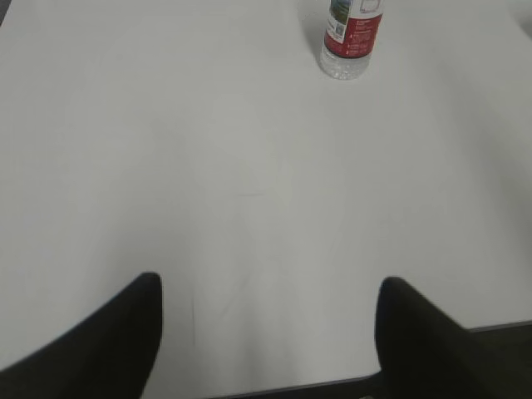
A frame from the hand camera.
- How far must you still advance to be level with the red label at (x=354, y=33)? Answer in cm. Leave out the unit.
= 38.7
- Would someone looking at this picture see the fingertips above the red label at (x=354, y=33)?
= no
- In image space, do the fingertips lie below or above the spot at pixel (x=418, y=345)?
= above
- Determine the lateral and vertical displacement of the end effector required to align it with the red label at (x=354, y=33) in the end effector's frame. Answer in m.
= right 0.094 / up 0.067
